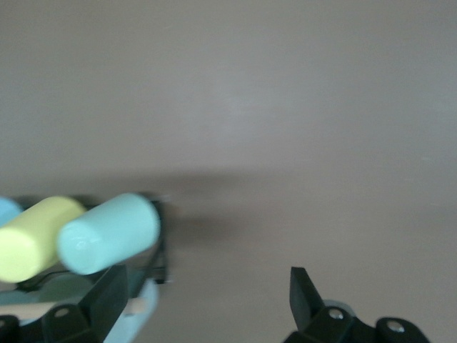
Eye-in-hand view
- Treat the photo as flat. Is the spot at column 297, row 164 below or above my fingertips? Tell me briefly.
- In the photo, the spot at column 297, row 164 is above the fingertips.
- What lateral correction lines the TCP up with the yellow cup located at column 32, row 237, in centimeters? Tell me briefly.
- Just about 18.4 centimeters left.
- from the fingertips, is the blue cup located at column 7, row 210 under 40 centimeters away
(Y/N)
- Y
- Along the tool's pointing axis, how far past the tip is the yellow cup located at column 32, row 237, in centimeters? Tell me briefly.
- 10.7 centimeters along the approach axis.
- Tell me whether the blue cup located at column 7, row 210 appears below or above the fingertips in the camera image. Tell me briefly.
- In the camera image, the blue cup located at column 7, row 210 is above the fingertips.
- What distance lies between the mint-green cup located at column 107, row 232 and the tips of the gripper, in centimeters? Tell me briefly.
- approx 16.4 centimeters
